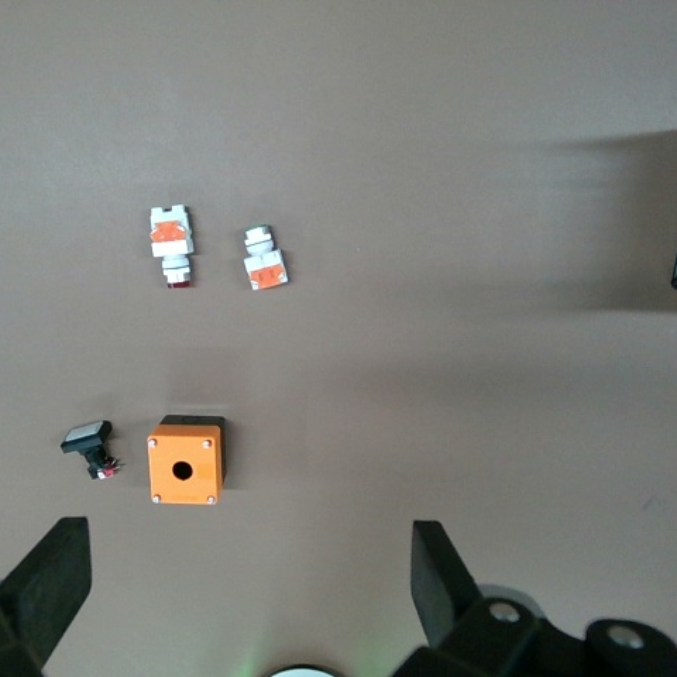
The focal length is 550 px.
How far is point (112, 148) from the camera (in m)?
0.564
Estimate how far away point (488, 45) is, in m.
0.521
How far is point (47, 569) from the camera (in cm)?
12.4
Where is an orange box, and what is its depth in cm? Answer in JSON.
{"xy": [188, 468], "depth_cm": 58.6}
